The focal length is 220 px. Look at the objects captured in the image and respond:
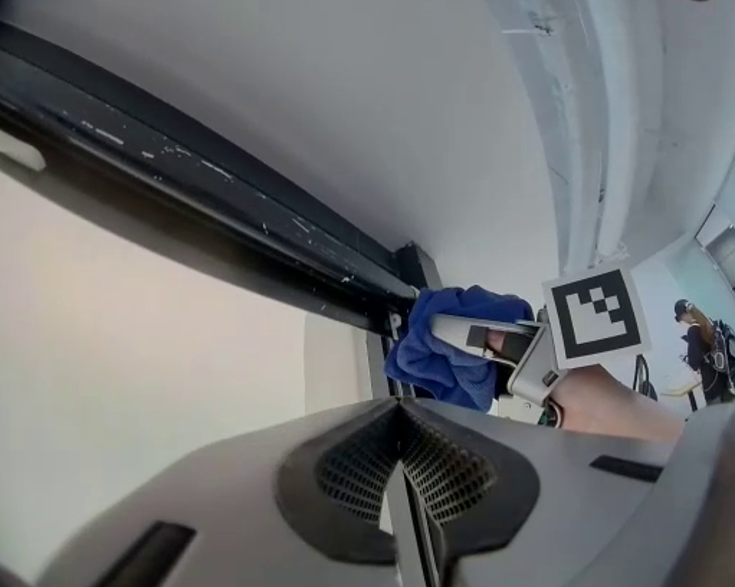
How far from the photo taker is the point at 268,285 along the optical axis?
0.17m

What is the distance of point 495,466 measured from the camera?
0.04 metres

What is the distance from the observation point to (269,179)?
0.22 meters

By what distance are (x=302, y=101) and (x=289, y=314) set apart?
0.23m

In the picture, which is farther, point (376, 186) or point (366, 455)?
point (376, 186)

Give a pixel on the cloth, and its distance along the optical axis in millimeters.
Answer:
(433, 338), 218 millimeters

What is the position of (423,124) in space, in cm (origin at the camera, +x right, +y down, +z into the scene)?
(5.6, -18.8, 19.8)

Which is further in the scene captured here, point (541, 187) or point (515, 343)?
point (541, 187)

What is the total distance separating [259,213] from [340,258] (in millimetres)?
77

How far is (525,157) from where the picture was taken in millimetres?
217

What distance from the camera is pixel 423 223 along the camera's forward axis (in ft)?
1.05

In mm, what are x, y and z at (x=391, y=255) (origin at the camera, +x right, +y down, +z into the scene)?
(41, -65, 362)

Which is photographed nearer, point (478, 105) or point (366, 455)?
point (366, 455)

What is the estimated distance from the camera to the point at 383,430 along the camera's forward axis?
8.9 cm

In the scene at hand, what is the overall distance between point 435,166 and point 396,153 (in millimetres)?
53

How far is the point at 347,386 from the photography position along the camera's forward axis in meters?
0.27

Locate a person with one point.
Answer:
(698, 344)

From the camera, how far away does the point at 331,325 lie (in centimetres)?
30.0

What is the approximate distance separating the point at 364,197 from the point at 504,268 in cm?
35.1
